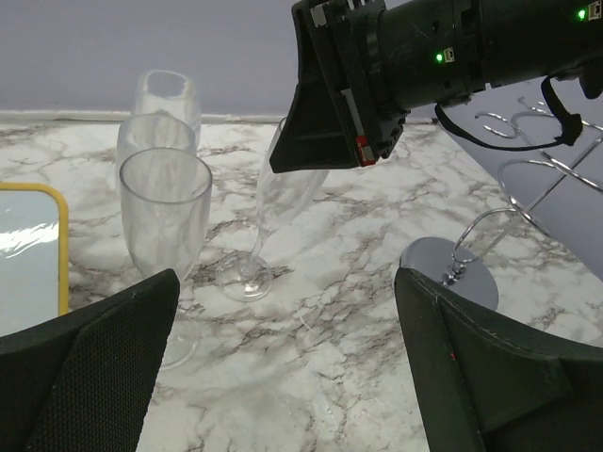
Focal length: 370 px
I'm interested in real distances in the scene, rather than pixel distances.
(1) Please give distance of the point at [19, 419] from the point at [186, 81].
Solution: ~35.6 cm
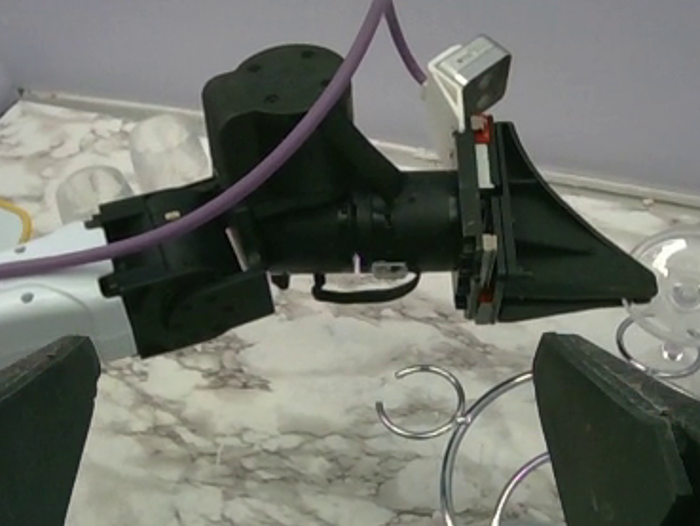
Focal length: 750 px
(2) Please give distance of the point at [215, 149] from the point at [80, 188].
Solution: ~55.2 cm
